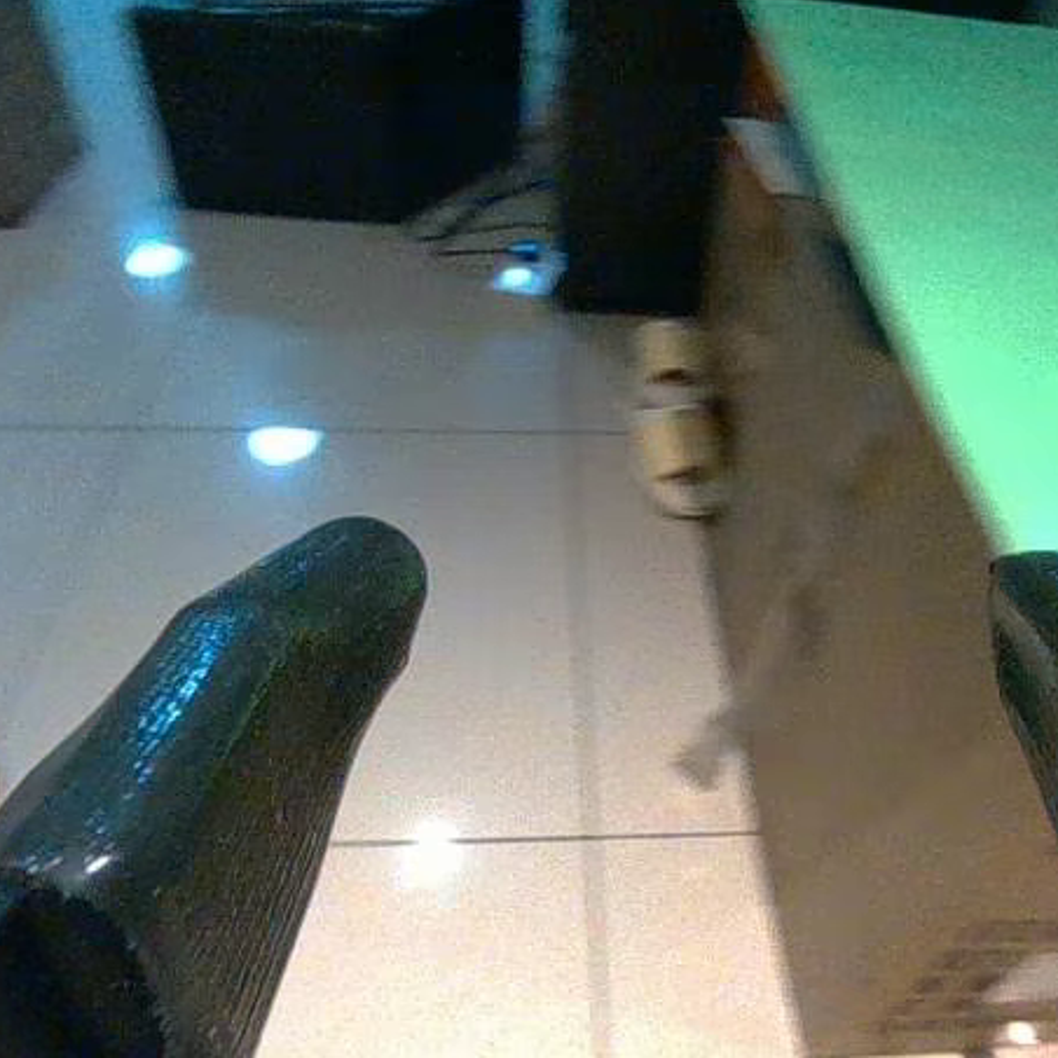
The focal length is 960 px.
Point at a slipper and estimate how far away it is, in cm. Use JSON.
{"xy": [677, 438], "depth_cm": 112.1}
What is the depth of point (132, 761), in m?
0.062
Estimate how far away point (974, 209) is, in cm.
53.6
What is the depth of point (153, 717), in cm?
6.5
